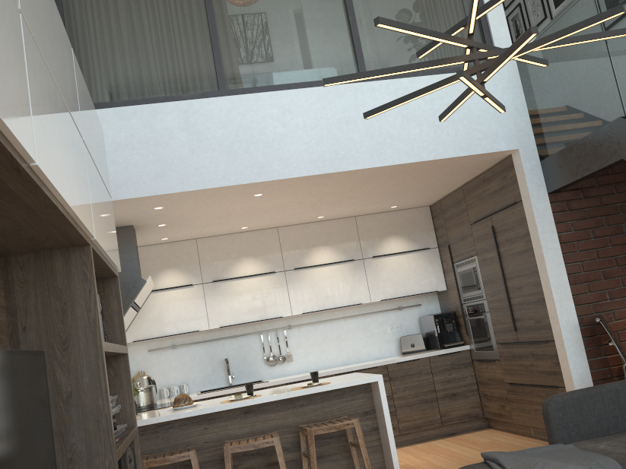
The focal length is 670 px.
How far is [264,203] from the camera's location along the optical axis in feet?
19.1

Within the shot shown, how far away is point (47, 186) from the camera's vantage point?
1.74m

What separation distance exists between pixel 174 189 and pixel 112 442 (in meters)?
2.77

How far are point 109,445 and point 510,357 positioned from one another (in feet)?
14.9

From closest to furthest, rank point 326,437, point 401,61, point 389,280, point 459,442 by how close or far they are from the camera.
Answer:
point 326,437 → point 401,61 → point 459,442 → point 389,280

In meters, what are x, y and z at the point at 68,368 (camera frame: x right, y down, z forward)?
(-0.87, 0.48, 2.39)

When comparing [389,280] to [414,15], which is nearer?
[414,15]

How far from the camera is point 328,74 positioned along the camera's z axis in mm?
5352

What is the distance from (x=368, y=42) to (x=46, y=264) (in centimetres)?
373

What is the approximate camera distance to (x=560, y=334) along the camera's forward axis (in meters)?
5.28

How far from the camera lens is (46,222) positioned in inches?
79.3

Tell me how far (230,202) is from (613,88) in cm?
297

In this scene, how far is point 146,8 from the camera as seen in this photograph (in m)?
5.18

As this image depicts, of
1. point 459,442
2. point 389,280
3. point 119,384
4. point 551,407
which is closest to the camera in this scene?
point 119,384

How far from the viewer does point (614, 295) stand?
17.7ft

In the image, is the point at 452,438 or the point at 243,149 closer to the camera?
the point at 243,149

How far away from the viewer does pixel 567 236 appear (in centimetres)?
541

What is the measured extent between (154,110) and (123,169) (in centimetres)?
51

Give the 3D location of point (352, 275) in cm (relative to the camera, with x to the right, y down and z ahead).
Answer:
(42, 44, 719)

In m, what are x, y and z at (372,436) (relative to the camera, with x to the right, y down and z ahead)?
(0.44, 1.51, 5.08)

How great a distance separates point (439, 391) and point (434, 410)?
7.6 inches

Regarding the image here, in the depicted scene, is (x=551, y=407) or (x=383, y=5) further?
(x=383, y=5)

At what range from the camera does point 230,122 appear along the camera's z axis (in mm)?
5087
